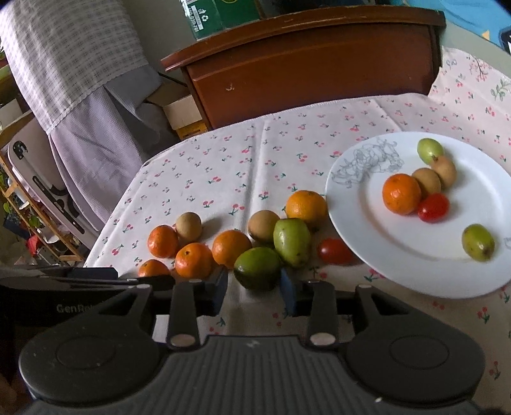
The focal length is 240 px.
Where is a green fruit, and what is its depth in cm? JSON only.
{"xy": [291, 235], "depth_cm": 16.4}
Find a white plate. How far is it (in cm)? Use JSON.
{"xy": [423, 257], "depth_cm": 13.3}
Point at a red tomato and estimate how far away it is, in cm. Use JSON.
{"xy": [433, 208], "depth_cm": 14.1}
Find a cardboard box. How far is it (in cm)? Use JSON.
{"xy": [208, 18], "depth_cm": 27.2}
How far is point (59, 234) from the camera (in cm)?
66.2
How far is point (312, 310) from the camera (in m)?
0.073
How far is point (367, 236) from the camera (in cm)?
15.7
